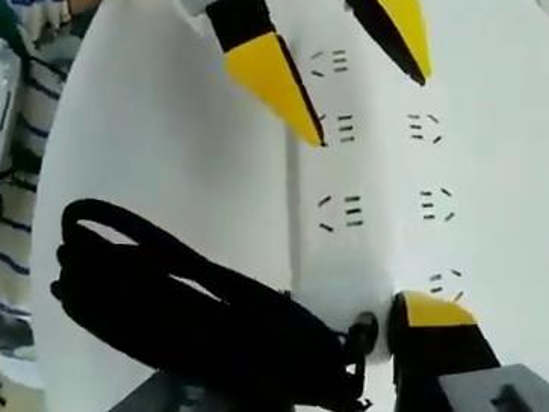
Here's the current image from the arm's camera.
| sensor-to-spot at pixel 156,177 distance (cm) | 21.0 |
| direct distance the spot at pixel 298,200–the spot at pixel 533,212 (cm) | 16.9 |
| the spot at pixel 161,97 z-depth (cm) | 22.1 |
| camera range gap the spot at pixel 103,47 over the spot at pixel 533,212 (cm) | 6.4 |
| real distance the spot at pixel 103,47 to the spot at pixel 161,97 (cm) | 9.8 |
